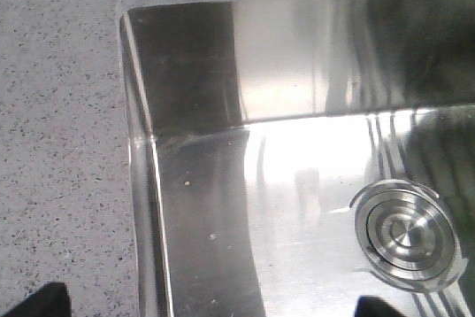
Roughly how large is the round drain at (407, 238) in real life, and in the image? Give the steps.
True size ≈ 13.3 cm
Opposite edges: (383, 181), (430, 291)
Size in the image = √((430 − 383)² + (291 − 181)²) = 120 px
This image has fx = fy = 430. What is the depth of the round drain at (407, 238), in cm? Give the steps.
Distance = focal length × true size / size in the image = 430 × 13.3 / 120 = 47.7 cm
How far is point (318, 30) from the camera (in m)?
0.450
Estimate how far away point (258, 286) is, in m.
0.453
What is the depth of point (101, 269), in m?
0.272
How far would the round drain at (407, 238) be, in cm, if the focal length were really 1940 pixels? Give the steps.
Distance = focal length × true size / size in the image = 1940 × 13.3 / 120 = 215.0 cm
